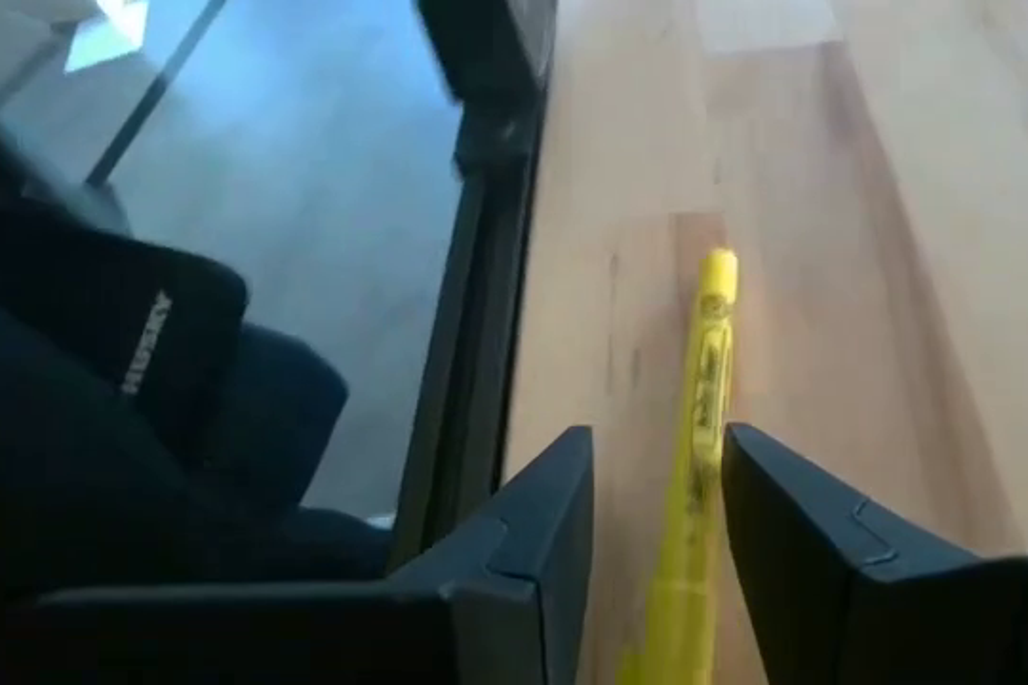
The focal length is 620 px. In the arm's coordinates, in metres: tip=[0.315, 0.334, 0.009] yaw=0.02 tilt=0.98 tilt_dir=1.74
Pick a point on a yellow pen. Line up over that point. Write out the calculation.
Yellow pen: pixel (703, 419)
Going straight down, the gripper lands at: (663, 474)
Error right in the image ≈ 0.009 m
Error up in the image ≈ 0.008 m
Image right, in the arm's axes = (cos(yaw), sin(yaw)) = (cos(0.02), sin(0.02)) = (1.000, 0.020)
Image up, in the arm's axes = (-sin(yaw), cos(yaw)) = (-0.020, 1.000)
Move = error right × image right + error up × image up = 0.009 × (1.000, 0.020) + 0.008 × (-0.020, 1.000) = (0.009, 0.008) m
New position = tip + move = (0.315, 0.334) + (0.009, 0.008) = (0.324, 0.342) m
Length of the move = √(0.009² + 0.008²) = 0.012 m
Lined up before the move (within 0.02 m)? 0.012 < 0.02, so yes
